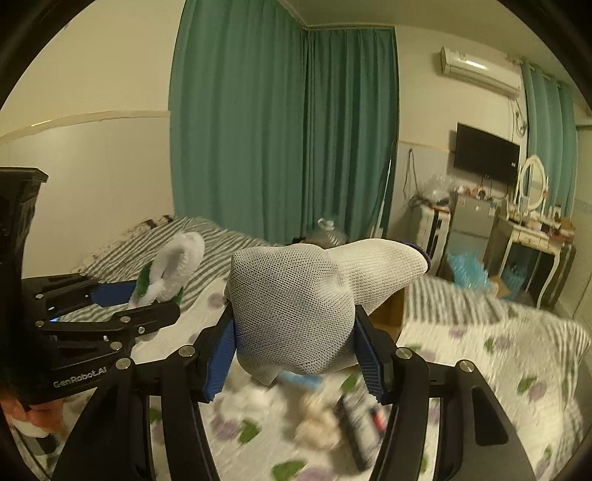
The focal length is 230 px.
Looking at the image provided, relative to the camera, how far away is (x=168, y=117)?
72.0 cm

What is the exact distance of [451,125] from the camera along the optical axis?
147.4cm

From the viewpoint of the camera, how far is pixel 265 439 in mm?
213

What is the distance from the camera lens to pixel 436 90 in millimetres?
1412

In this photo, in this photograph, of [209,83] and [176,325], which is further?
[209,83]

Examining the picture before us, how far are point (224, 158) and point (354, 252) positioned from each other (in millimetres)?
1266

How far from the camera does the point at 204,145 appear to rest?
3.386 ft

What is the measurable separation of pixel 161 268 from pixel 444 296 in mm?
564

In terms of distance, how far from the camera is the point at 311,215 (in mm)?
2407

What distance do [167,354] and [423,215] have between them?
1765mm

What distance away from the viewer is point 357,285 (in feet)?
0.379

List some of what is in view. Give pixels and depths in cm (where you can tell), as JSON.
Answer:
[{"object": "white tuft", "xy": [252, 403], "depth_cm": 25.3}, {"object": "floral quilt", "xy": [481, 352]}, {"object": "bundled pale knit sock", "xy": [296, 296], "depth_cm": 10.0}]

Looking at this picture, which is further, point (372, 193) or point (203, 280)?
point (372, 193)

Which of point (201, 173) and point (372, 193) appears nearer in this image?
point (201, 173)

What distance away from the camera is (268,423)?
242 millimetres

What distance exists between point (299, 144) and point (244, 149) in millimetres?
862

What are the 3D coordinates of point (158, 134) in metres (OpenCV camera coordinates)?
(-0.545, -0.452, 0.707)

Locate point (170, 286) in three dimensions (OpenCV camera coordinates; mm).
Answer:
(-85, 26, 136)
